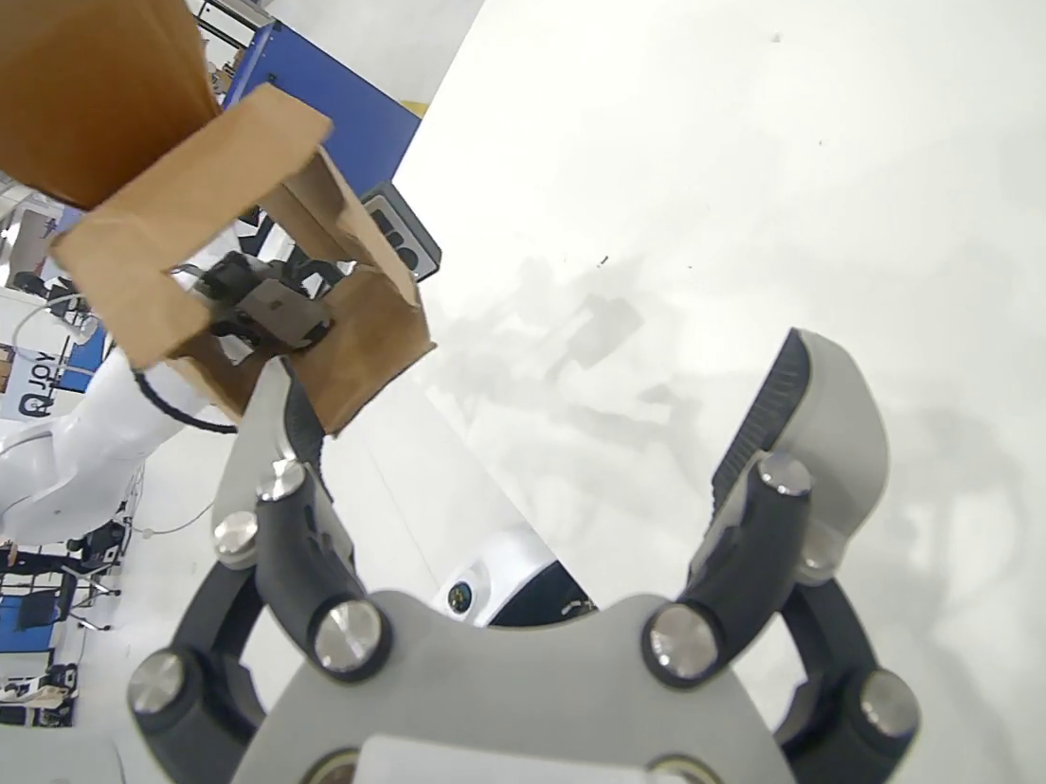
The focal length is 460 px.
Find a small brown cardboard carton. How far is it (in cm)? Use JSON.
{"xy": [64, 62], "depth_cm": 11.2}
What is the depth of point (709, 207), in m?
0.331
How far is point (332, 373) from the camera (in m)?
0.177
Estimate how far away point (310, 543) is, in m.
0.075
